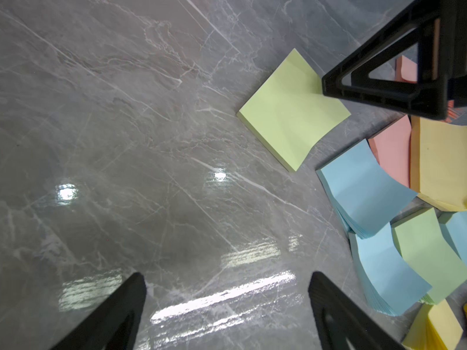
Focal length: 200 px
Operator: False or true: from the camera, it is false that the pink page seen at [389, 143] is right of the thin green page seen at [288, 113]?
A: false
B: true
Robot: A
Operator: With only leftward moves allowed in the camera's view, which of the pink page seen at [389, 143] or the thin green page seen at [288, 113] should be moved to close the gap between them?
A: the thin green page
B: the pink page
Robot: B
